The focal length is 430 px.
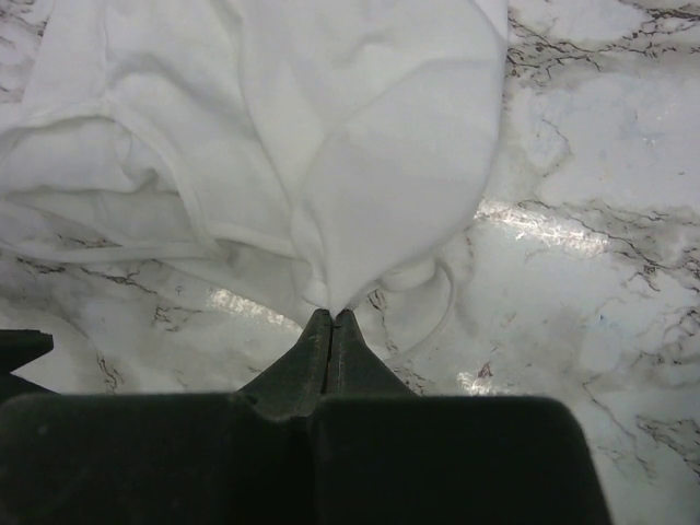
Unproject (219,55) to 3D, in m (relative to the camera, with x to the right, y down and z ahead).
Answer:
(-0.067, -0.105, 0.213)

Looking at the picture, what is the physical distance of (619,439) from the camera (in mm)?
219

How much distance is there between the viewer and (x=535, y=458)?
0.101ft

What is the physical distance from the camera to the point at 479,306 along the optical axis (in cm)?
22.1

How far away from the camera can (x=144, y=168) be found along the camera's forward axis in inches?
8.79

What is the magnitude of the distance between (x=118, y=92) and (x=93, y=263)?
0.311 ft

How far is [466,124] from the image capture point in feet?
0.659

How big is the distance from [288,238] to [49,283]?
0.483 feet

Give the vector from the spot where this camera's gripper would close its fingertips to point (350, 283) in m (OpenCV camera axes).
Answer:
(0.005, -0.012, 0.021)

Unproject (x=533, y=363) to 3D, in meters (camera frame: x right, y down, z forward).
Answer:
(0.093, 0.051, 0.220)

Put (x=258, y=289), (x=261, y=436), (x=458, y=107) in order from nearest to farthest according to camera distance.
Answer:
1. (x=261, y=436)
2. (x=458, y=107)
3. (x=258, y=289)

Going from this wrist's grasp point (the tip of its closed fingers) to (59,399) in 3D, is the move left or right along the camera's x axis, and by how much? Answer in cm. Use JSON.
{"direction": "left", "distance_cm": 1.8}

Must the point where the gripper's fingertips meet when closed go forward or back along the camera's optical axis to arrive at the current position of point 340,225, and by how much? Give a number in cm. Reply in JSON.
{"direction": "forward", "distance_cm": 3.9}

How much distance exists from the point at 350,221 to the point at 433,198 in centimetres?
4.3

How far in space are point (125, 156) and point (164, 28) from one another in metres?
0.069

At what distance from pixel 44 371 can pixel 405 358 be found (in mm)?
211

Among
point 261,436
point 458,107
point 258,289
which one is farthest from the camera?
point 258,289

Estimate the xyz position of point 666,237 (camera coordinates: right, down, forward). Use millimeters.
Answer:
(155, -13, 210)

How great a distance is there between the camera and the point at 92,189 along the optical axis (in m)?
0.238

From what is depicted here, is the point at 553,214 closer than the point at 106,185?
Yes

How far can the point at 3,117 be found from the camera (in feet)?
0.791

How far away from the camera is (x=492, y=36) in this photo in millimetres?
199

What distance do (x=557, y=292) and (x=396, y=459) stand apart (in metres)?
0.212

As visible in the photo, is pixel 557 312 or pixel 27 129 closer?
pixel 557 312

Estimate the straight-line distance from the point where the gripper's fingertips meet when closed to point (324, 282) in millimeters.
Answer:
23

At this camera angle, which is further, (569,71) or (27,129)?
(27,129)

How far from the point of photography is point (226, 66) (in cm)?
21.3
